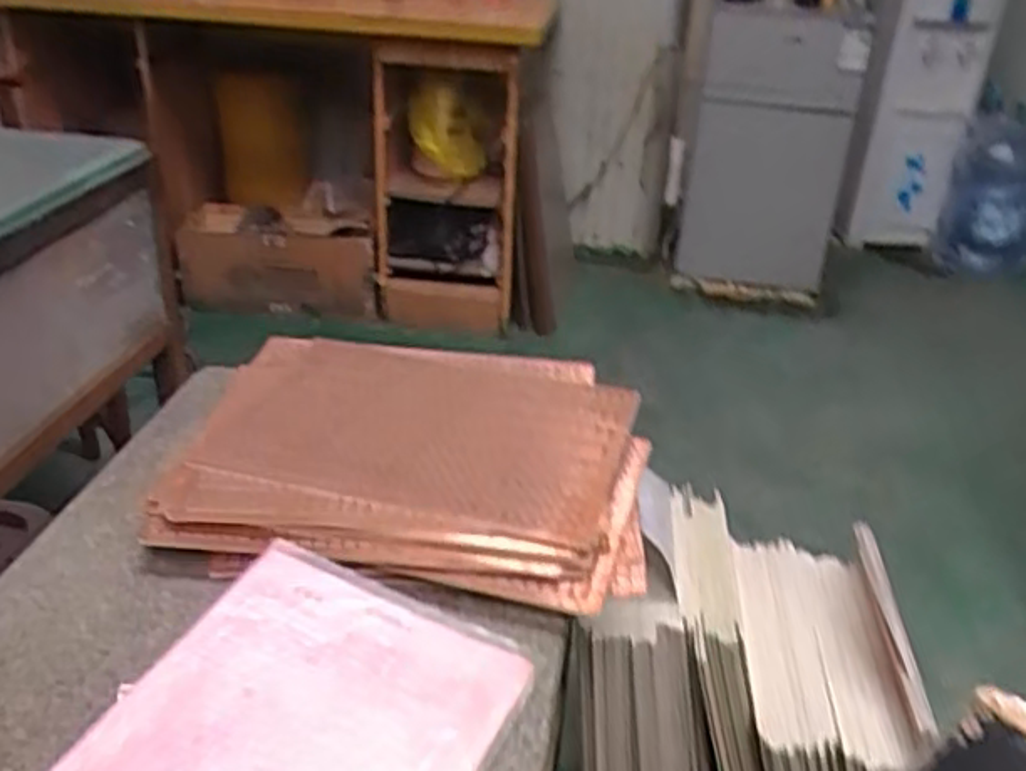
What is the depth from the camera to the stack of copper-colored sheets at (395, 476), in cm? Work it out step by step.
Opposite edges: (146, 498), (644, 552)
Physical span parallel to the image plane ≈ 43.1 cm
Span in the image = sqrt((644 - 146)^2 + (552 - 498)^2) = 501 px
Focal length ≈ 960 px
Distance = focal length * physical span / span in the image = 960 * 43.1 / 501 = 82.6 cm
